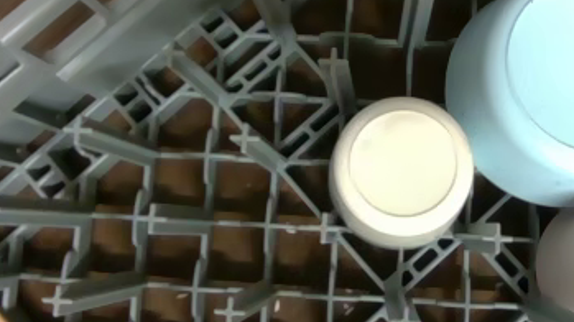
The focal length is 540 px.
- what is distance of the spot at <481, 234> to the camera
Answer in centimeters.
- 27.7 cm
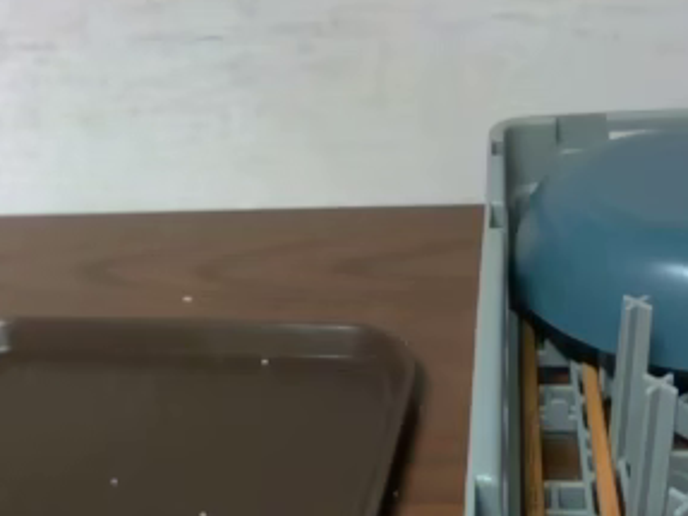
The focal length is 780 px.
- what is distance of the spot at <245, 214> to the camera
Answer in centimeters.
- 63.9 cm
